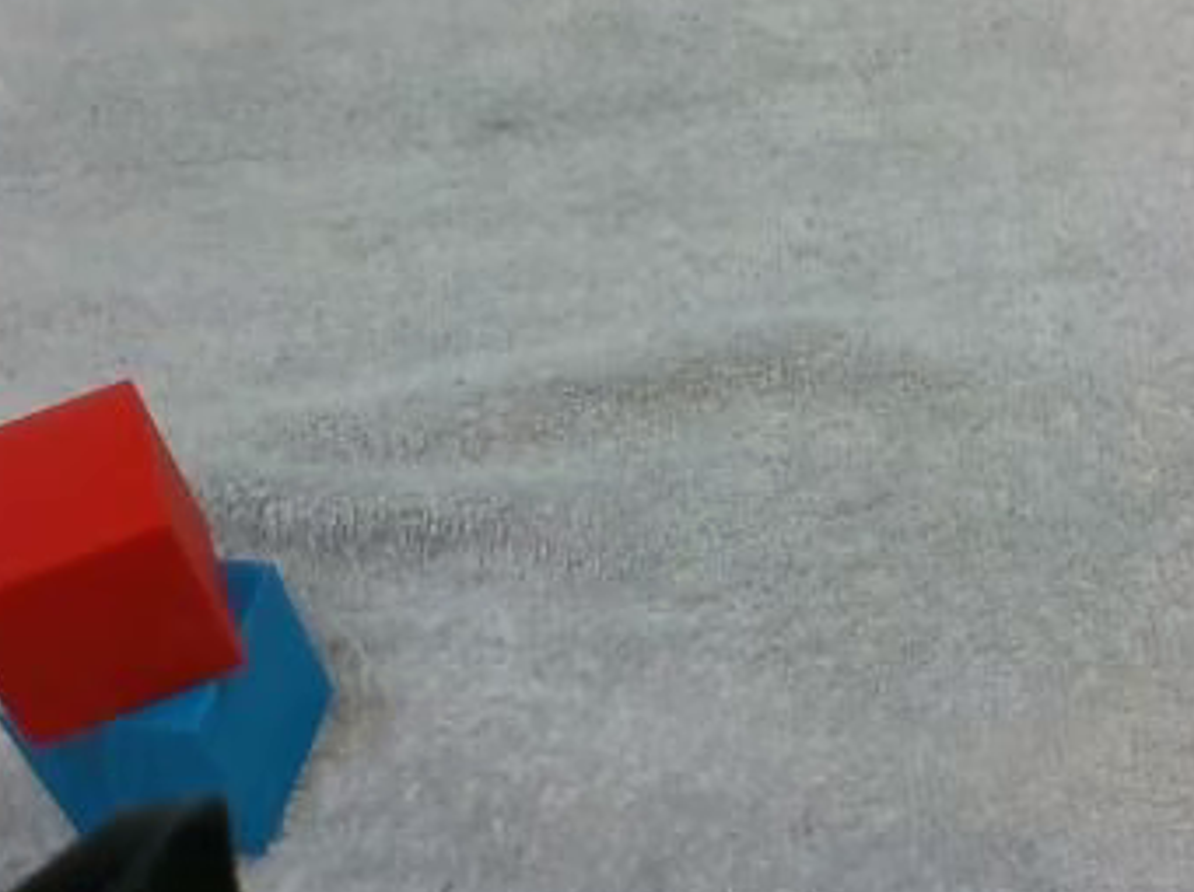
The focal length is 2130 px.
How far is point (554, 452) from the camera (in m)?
0.45
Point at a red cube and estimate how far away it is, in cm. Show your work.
Position in the image: (75, 571)
Opposite edges: (19, 422), (124, 711)
Apparent size = √((124 − 19)² + (711 − 422)²) = 307 px
Actual size ≈ 5.3 cm
Depth = focal length × actual size ÷ apparent size = 2130 × 5.3 ÷ 307 = 36.8 cm
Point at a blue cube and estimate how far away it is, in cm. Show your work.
Position in the image: (229, 739)
Opposite edges: (76, 821), (316, 657)
Apparent size = √((316 − 76)² + (821 − 657)²) = 291 px
Actual size ≈ 5.2 cm
Depth = focal length × actual size ÷ apparent size = 2130 × 5.2 ÷ 291 = 38.1 cm
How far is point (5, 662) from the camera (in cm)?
35.4
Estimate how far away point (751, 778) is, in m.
0.39
